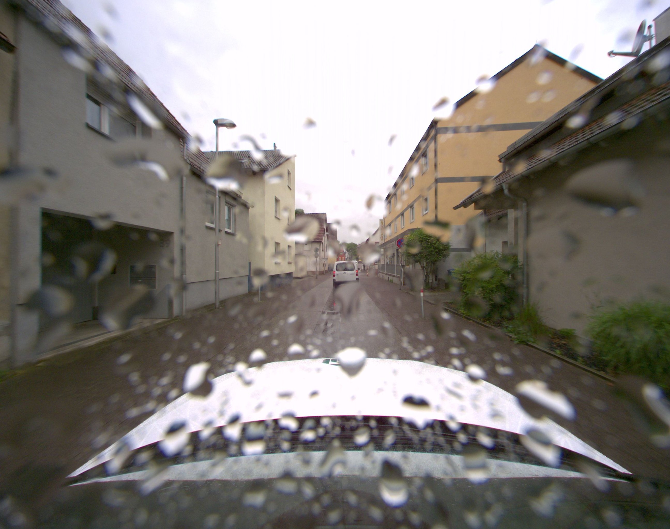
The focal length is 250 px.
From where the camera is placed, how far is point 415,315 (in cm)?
710

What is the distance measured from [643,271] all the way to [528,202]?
9.39ft

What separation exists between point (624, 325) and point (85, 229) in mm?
11078

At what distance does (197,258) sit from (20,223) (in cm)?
453

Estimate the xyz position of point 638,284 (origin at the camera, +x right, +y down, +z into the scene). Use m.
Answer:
(4.62, 0.33, 3.87)

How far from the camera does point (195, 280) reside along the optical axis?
7976 millimetres

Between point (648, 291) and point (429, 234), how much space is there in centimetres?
877

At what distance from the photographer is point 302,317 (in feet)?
23.9

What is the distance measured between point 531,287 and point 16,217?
9.74 m

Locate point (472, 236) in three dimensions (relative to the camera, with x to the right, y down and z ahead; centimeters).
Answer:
(729, -142, 1372)

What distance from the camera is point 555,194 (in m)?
5.41

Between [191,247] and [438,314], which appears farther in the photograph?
[191,247]

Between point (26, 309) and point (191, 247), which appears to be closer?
point (26, 309)

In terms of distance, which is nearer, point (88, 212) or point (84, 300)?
point (88, 212)

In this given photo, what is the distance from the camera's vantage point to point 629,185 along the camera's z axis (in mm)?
4010

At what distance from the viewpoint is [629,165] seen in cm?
400

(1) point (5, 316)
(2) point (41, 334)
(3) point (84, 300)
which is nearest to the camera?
(1) point (5, 316)

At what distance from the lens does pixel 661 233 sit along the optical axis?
359cm

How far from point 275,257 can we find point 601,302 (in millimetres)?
14717

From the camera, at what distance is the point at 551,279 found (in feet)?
18.1

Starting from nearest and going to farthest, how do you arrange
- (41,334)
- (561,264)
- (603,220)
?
(41,334) → (603,220) → (561,264)

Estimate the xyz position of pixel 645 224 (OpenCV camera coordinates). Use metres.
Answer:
(4.62, -0.57, 3.79)

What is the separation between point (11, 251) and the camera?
355 centimetres
